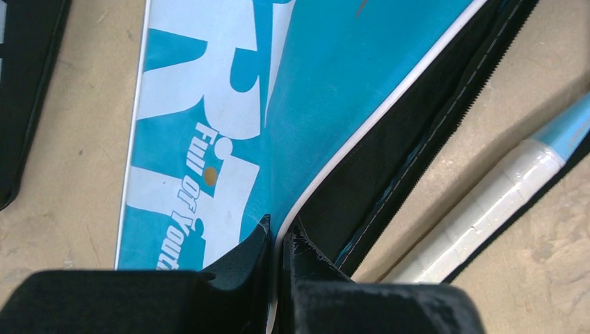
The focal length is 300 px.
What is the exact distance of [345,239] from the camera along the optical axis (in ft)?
0.71

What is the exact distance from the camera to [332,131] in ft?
0.48

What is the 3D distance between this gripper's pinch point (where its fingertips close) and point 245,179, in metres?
0.06

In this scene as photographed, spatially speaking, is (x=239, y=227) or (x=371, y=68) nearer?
(x=371, y=68)

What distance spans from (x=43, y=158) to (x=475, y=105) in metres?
0.31

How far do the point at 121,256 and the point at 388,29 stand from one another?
24.6 centimetres

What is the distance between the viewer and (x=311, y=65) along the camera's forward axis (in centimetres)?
16.4

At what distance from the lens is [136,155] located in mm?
214

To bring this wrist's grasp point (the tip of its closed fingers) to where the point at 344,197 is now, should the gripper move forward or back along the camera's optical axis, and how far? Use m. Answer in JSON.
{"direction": "forward", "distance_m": 0.061}

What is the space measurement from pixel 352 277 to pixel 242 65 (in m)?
0.17

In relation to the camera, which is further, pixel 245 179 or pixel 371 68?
pixel 245 179

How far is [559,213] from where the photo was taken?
200 mm

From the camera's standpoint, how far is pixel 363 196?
0.21 m

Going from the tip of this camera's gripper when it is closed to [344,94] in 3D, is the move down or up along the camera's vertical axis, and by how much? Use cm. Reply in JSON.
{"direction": "up", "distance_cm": 6.4}

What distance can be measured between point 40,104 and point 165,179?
0.338 ft

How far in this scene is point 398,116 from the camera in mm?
196

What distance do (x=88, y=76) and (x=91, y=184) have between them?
0.258ft

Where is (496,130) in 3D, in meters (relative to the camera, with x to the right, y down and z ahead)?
(0.128, -0.026, 0.192)

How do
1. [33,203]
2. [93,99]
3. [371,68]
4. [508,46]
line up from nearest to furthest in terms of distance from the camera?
[371,68], [508,46], [93,99], [33,203]

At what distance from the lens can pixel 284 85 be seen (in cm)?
17.2

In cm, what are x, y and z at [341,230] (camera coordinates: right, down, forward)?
(3.0, 4.3, 21.4)

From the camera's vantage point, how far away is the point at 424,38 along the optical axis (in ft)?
0.49

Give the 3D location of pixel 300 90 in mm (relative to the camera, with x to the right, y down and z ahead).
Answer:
(0, -43, 164)

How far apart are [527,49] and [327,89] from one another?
131 mm

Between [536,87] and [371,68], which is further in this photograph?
[536,87]

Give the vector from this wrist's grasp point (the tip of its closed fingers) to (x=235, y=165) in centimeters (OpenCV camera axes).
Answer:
(-3.5, -2.8, 5.4)

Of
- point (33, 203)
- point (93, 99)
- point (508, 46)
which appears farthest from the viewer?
point (33, 203)
